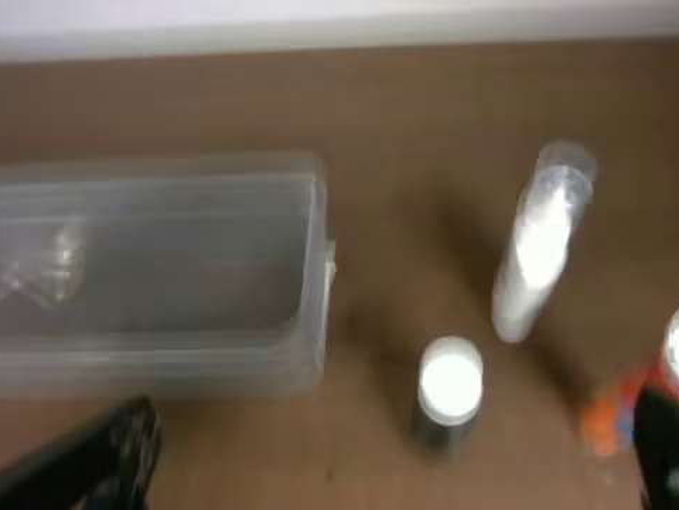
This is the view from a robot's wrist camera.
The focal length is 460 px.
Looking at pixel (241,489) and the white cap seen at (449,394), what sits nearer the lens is the white cap seen at (449,394).
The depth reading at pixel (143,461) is 9.3 centimeters.
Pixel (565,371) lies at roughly 31.3 centimeters from the camera.
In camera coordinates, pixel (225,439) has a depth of 32.3 centimeters.
